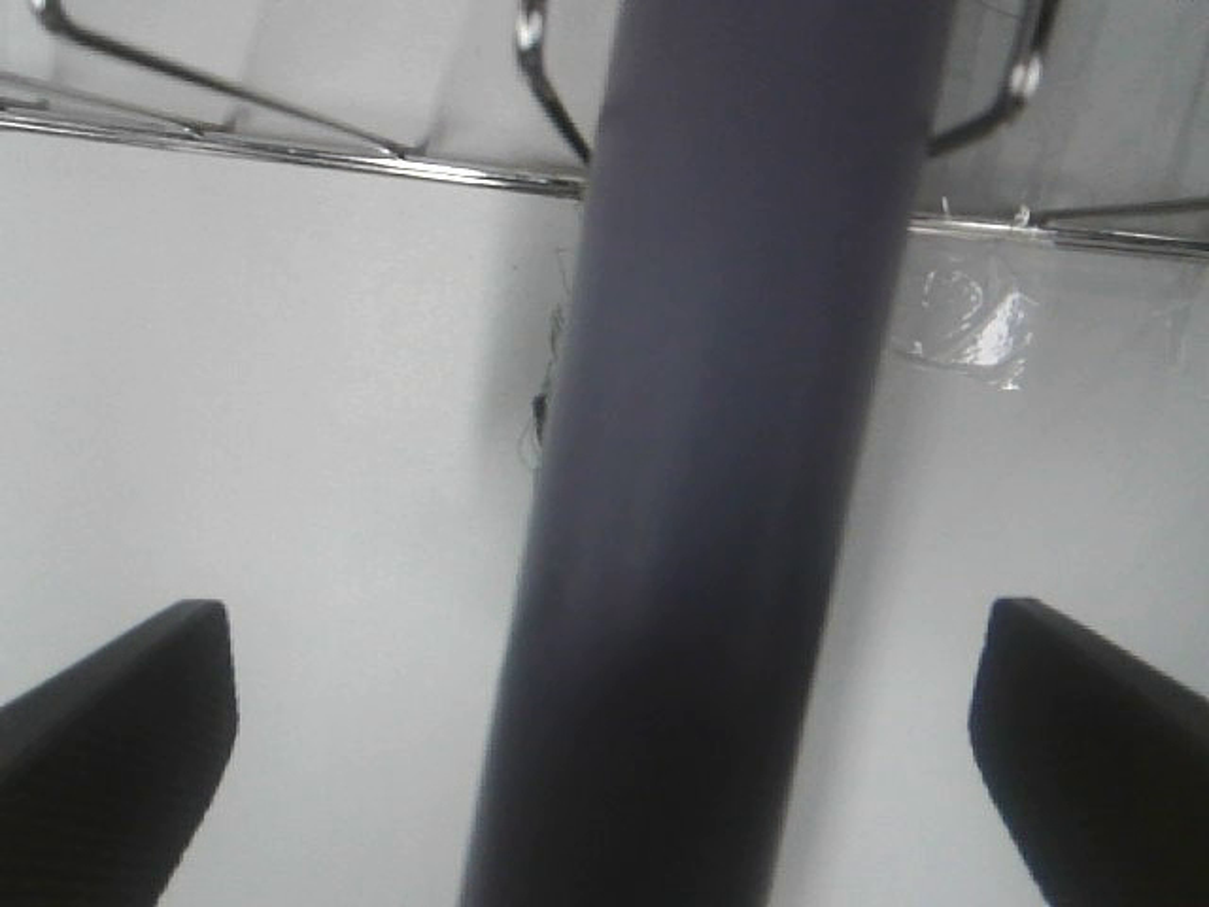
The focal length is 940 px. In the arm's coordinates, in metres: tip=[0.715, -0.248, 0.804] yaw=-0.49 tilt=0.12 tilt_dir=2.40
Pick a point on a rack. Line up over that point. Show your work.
Rack: pixel (34, 104)
Going straight down, the gripper lands at: (641, 456)
Offset right in the picture: about -0.119 m
Offset up in the picture: about 0.064 m
Picture right, in the arm's axes = (cos(yaw), sin(yaw)) = (cos(-0.49), sin(-0.49)) = (0.882, -0.471)
Picture up, in the arm's axes = (-sin(yaw), cos(yaw)) = (0.471, 0.882)
Move = offset right * picture right + offset up * picture up = -0.119 * (0.882, -0.471) + 0.064 * (0.471, 0.882) = (-0.075, 0.112) m
Goal = tip + move = (0.715, -0.248) + (-0.075, 0.112) = (0.640, -0.136) m
Length of the move = sqrt((-0.075)^2 + 0.112^2) = 0.135 m
Lined up already (within 0.02 m)? 0.135 >= 0.02, so no
